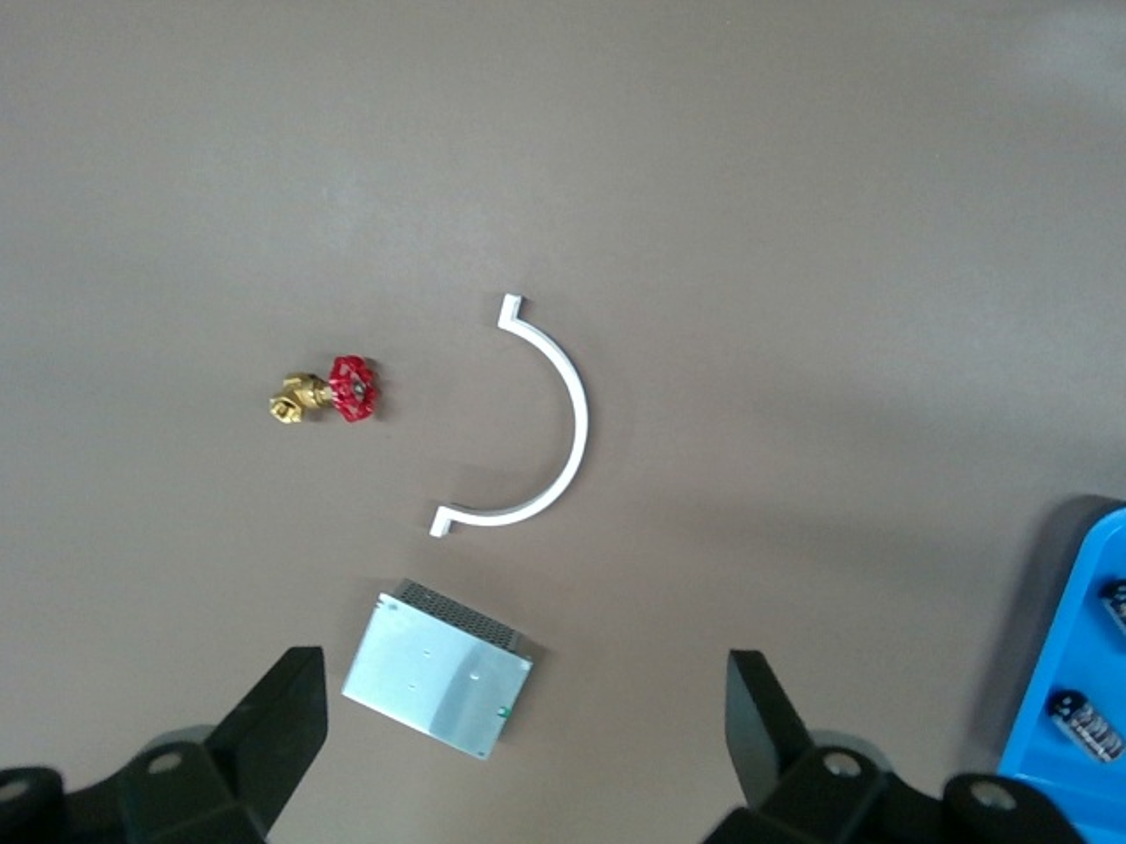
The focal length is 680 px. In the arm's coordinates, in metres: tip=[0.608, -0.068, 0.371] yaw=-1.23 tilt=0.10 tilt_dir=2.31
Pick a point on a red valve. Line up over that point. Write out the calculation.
Red valve: at (349, 378)
Going straight down, the gripper lands at: (600, 447)
Gap right in the picture ≈ -0.183 m
Gap up in the picture ≈ 0.059 m
Picture right, in the arm's axes = (cos(yaw), sin(yaw)) = (cos(-1.23), sin(-1.23)) = (0.334, -0.942)
Picture up, in the arm's axes = (-sin(yaw), cos(yaw)) = (0.942, 0.334)
Move = gap right × picture right + gap up × picture up = -0.183 × (0.334, -0.942) + 0.059 × (0.942, 0.334) = (-0.006, 0.192) m
Target = tip + move = (0.608, -0.068) + (-0.006, 0.192) = (0.602, 0.124) m
Length of the move = √((-0.006)² + 0.192²) = 0.192 m
Lined up before moving (within 0.02 m)? 0.192 ≥ 0.02, so no
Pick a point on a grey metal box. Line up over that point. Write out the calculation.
Grey metal box: at (440, 667)
Going straight down, the gripper lands at: (600, 447)
Gap right in the picture ≈ -0.128 m
Gap up in the picture ≈ -0.171 m
Picture right, in the arm's axes = (cos(yaw), sin(yaw)) = (cos(-1.23), sin(-1.23)) = (0.334, -0.942)
Picture up, in the arm's axes = (-sin(yaw), cos(yaw)) = (0.942, 0.334)
Move = gap right × picture right + gap up × picture up = -0.128 × (0.334, -0.942) + (-0.171) × (0.942, 0.334) = (-0.204, 0.063) m
Target = tip + move = (0.608, -0.068) + (-0.204, 0.063) = (0.404, -0.005) m
Length of the move = √((-0.204)² + 0.063²) = 0.214 m
Lined up before moving (within 0.02 m)? 0.214 ≥ 0.02, so no
